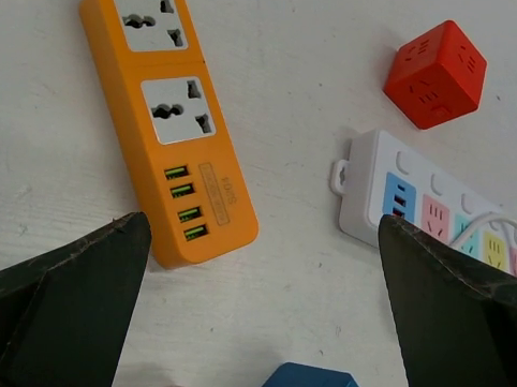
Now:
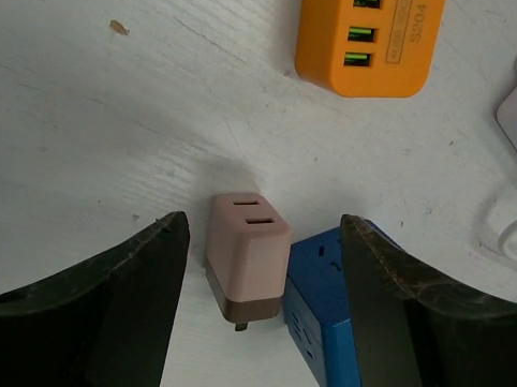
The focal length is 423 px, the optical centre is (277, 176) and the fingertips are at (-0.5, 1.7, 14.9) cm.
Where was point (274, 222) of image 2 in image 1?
out of view
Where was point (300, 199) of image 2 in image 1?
[215, 373]
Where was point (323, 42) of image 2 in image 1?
[165, 232]
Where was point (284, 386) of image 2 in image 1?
out of view
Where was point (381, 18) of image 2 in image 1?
[199, 198]
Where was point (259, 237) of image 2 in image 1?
out of view
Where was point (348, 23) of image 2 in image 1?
[174, 211]
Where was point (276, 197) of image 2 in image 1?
[191, 381]
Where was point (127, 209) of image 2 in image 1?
out of view
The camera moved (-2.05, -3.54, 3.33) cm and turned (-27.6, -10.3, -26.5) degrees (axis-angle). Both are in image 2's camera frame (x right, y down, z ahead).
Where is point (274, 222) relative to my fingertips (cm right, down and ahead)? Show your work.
Match in image 1: out of view, so can't triangulate
Estimated depth ≈ 18.1 cm
Right of the camera = (x − centre x) × depth ÷ focal length = (274 − 277) × 18.1 ÷ 423 = -0.1 cm
Down from the camera = (y − centre y) × depth ÷ focal length = (222 − 176) × 18.1 ÷ 423 = 2.0 cm
Offset = (right, down, depth) − fingertips = (-0.1, 2.0, 18.1) − (-0.5, 1.7, 14.9) = (0.4, 0.3, 3.2) cm
Would the fingertips close on that exact spot? no
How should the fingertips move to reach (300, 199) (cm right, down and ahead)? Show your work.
Match in image 1: (215, 373)
Lens distortion: small
Corrected for the turn = (215, 373) rotated by (27.6, 10.3, 26.5) degrees = (263, 135)
Shift in y = 135 − 199 = -64 px
Pixels from centre = 135 − 176 = -41 px
Depth = (focal length × move down − pixels from centre × move ahead) ÷ shift = (423 × (-3.54) − (-41) × 3.33) ÷ (-64) = (-1497.42 − (-136.53)) ÷ (-64) = -1360.89 ÷ (-64) = 21.3 cm
Right of the camera = (x − centre x) × depth ÷ focal length = (300 − 277) × 21.3 ÷ 423 = 1.2 cm
Down from the camera = (y − centre y) × depth ÷ focal length = (199 − 176) × 21.3 ÷ 423 = 1.2 cm
Offset = (right, down, depth) − fingertips = (1.2, 1.2, 21.3) − (-0.5, 1.7, 14.9) = (1.7, -0.5, 6.4) cm
Would the fingertips close on that exact spot? no
